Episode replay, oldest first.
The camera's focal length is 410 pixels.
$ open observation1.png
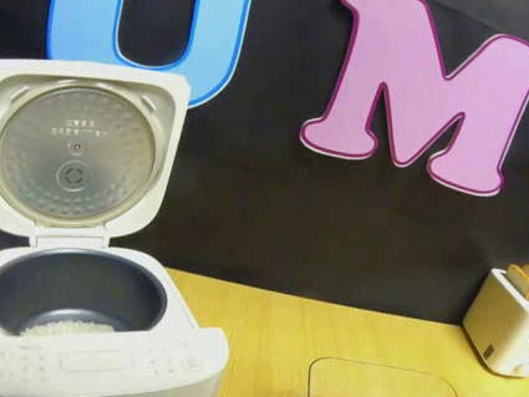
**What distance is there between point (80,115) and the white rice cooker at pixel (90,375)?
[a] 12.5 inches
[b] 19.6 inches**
a

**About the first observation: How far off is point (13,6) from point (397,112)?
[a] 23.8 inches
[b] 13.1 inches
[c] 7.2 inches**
a

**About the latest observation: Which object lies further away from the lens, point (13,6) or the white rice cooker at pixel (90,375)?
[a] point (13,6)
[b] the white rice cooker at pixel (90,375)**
a

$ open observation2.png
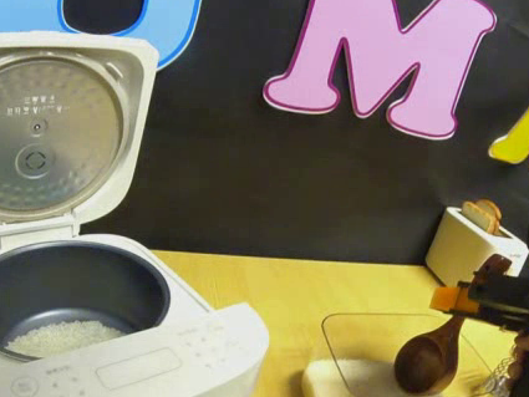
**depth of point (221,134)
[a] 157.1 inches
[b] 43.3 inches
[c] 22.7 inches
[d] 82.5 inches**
c

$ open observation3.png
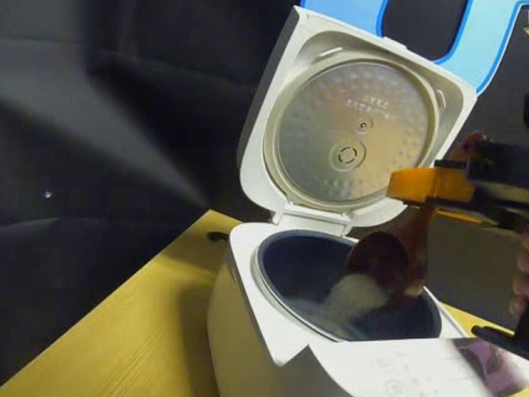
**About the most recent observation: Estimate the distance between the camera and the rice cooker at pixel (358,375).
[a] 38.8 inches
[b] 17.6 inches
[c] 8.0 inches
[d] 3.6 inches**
c

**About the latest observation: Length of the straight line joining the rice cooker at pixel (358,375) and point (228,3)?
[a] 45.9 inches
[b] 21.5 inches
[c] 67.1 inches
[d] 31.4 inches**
b

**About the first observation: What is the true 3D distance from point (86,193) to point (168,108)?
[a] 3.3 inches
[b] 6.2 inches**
b

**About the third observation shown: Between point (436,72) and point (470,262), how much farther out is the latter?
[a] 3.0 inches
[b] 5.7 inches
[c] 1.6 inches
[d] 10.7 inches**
d

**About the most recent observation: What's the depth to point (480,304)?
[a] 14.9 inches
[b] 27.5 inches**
b

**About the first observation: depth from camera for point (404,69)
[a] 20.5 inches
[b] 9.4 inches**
a

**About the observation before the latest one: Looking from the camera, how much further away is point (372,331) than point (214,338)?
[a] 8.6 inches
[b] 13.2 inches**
a

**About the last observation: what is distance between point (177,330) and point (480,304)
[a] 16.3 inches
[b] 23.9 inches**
b

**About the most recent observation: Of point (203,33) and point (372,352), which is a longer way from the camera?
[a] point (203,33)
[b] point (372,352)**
a

